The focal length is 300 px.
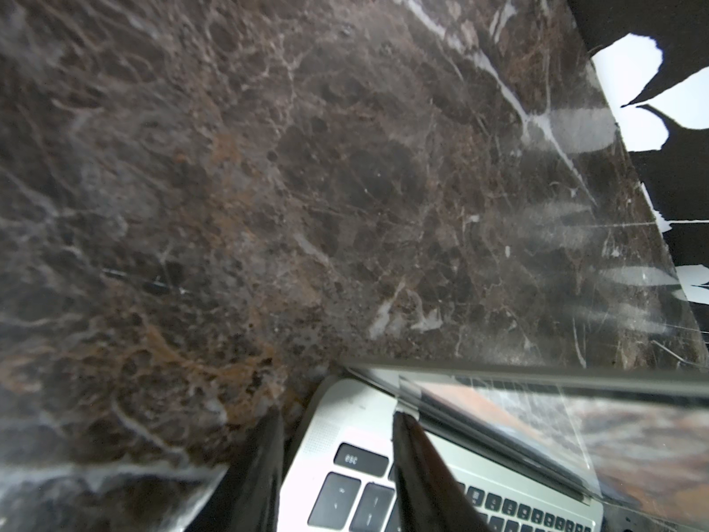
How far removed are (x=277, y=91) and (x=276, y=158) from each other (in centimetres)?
2.0

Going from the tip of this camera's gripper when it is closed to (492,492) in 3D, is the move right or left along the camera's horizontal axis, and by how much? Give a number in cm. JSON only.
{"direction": "right", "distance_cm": 8.1}

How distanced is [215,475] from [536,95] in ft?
0.816

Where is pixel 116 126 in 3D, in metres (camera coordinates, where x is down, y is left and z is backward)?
(-0.032, 0.059, -0.069)

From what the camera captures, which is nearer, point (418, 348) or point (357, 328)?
point (357, 328)

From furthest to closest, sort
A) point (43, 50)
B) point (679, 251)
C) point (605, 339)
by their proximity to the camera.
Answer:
point (679, 251)
point (605, 339)
point (43, 50)

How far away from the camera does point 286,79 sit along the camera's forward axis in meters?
0.095

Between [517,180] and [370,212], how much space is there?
0.117 metres

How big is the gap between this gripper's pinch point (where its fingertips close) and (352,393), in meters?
0.013

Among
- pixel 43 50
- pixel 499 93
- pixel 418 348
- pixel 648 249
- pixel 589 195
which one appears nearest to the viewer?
pixel 43 50

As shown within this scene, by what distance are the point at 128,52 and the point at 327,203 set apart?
2.59 inches

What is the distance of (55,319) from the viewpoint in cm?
6.5

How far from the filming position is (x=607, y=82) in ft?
0.930

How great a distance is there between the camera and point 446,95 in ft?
0.467

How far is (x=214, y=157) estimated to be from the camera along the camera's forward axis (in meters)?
0.083

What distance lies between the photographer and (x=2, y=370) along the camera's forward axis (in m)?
0.060

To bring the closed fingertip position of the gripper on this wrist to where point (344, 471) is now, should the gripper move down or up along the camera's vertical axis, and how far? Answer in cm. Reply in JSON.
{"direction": "down", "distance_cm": 1.9}

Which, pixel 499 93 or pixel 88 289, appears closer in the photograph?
pixel 88 289

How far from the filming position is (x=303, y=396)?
10.3 cm

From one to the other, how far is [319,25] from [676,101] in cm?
36.5

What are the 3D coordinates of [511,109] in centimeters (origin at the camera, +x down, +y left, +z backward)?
(-8.6, -9.0, -17.7)

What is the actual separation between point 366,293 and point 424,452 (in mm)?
55

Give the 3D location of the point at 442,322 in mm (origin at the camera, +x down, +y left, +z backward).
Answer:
(25, -42, -147)

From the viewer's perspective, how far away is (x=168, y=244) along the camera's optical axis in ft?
0.253

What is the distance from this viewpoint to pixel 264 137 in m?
0.091

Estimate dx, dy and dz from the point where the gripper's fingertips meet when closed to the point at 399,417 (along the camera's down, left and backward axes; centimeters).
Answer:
(-0.6, -1.9, 0.5)
